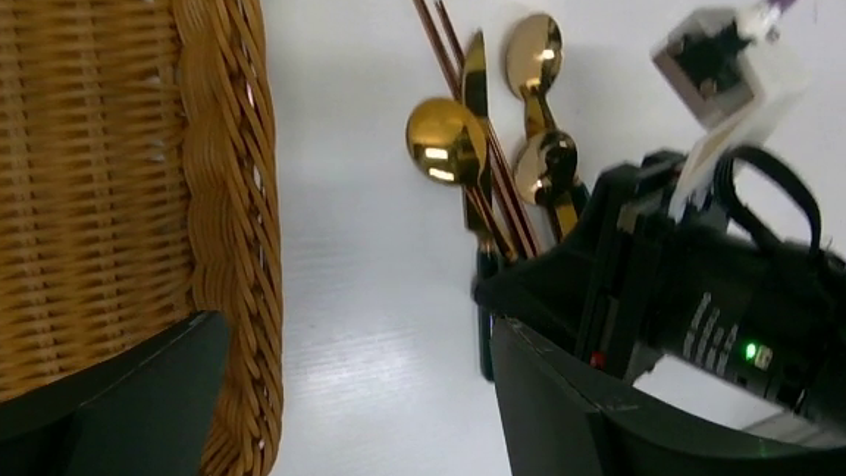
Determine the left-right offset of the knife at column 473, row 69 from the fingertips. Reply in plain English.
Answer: About 54 mm to the right, I think.
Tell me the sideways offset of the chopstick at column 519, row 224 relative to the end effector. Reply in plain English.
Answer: 87 mm to the right.
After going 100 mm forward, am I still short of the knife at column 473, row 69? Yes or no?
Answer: Yes
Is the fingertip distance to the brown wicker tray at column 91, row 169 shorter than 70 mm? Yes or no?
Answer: No
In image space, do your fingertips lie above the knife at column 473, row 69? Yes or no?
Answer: No.
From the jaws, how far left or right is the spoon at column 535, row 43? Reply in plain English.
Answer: 88 mm to the right or so.
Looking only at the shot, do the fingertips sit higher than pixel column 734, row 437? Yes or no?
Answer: Yes.
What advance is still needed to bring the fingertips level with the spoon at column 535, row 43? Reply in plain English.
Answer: That'd be 203 mm.
